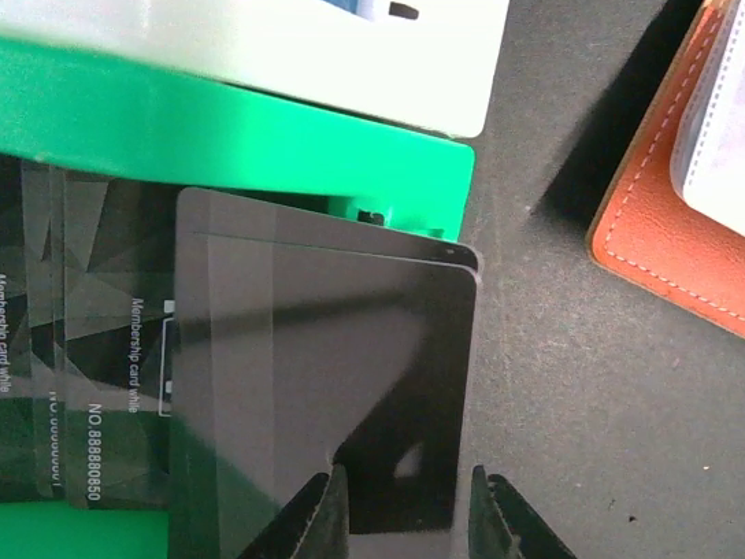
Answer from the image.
Seen from the wrist camera, the black VIP card near (118,221) sits off the gripper axis vertically, at 38 mm up.
Centering the tool tip on the black VIP card near (118,221) calls for a sideways translation of 66 mm to the left.
Depth aside, aligning with the card holder near (647,236) needs a move of 54 mm to the right and 35 mm up.
